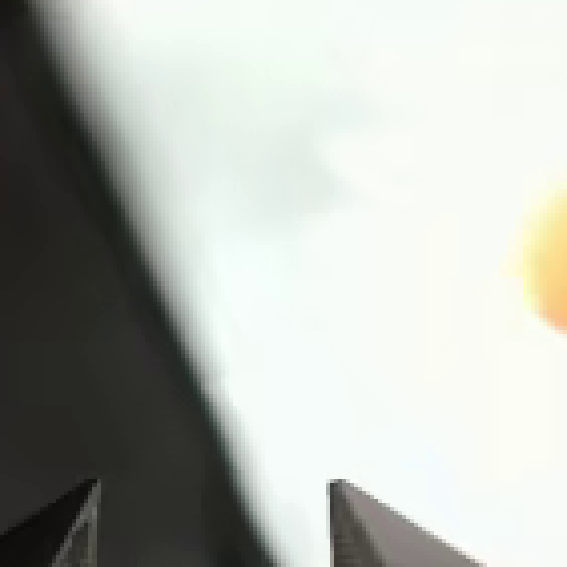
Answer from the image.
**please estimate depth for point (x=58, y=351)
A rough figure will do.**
28 centimeters.

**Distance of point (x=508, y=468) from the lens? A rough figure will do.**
24 centimeters.

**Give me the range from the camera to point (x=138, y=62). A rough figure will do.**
24 centimeters.

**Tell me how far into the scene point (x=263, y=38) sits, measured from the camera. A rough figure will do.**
23 centimeters.

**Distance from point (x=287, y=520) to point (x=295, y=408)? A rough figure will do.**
4 centimeters.

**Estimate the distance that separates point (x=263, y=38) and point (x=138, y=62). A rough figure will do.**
4 centimeters.

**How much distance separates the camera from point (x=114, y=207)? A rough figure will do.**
26 centimeters.

